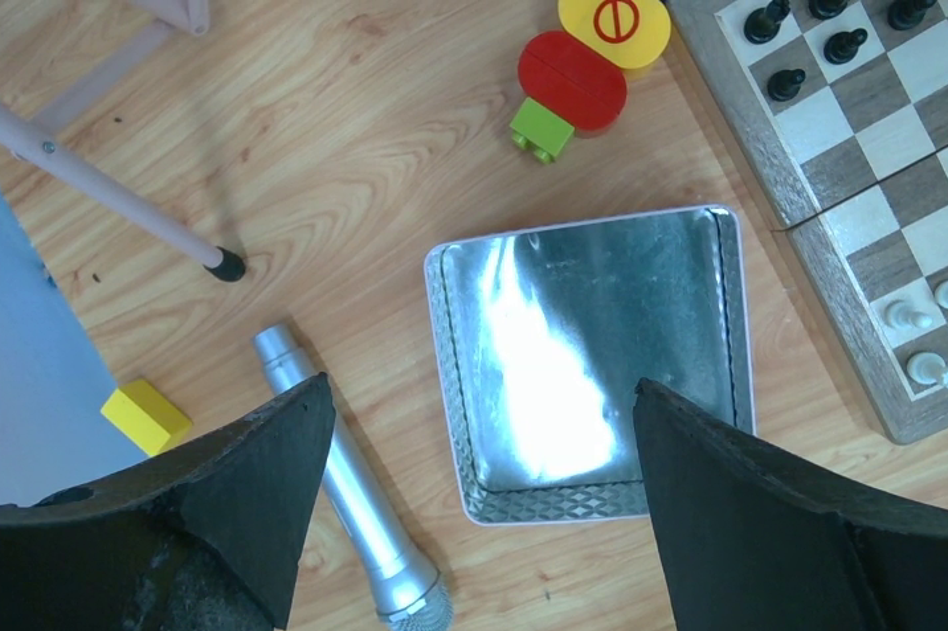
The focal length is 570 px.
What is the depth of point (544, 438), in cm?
37.7
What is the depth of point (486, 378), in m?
0.375
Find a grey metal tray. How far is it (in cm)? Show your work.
Location: (581, 307)
Edges: (577, 224), (619, 516)
Span in the image = sqrt((619 - 577)**2 + (516 - 224)**2) = 295 px
Actual span ~ 17.8 cm
Depth = focal length * actual span / span in the image = 570 * 17.8 / 295 = 34.4 cm
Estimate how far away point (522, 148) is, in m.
0.351
